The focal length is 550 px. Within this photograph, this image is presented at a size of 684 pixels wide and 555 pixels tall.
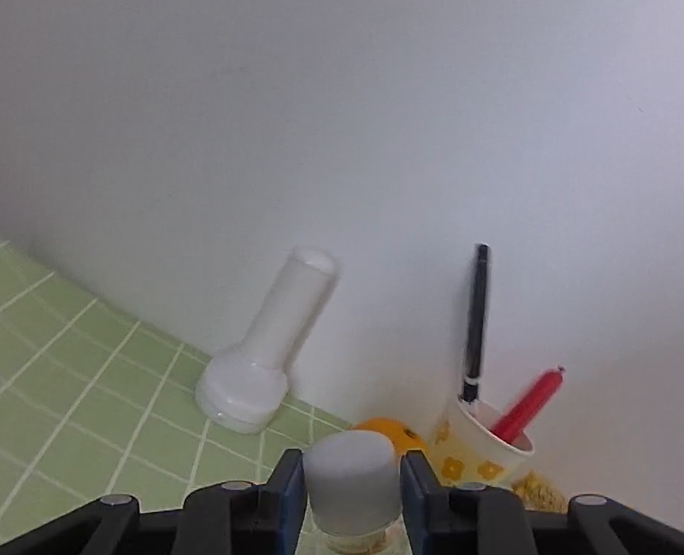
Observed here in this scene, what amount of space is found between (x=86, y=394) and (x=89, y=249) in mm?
115

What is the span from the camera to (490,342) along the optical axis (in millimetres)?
391

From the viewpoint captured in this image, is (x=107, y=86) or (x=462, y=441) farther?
(x=462, y=441)

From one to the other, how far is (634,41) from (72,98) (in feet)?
1.291

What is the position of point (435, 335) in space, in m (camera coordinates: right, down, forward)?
(0.065, 0.040, 0.387)

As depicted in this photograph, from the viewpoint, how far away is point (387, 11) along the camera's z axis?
329mm

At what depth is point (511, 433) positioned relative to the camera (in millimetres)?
412

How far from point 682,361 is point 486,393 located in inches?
7.14

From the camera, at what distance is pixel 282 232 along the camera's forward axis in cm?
36.5

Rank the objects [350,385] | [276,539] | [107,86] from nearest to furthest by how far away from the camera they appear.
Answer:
[276,539]
[107,86]
[350,385]

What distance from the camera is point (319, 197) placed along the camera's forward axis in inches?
14.15

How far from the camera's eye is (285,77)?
0.338 m

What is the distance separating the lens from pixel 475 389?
0.400 m

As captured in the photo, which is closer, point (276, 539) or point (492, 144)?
point (276, 539)

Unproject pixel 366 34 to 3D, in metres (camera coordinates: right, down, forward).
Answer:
(0.015, -0.156, 0.333)

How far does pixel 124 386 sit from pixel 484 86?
0.296 metres

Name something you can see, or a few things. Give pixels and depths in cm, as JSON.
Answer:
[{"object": "white wall", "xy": [357, 18], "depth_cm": 33.0}]

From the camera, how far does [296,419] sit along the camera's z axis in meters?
0.388
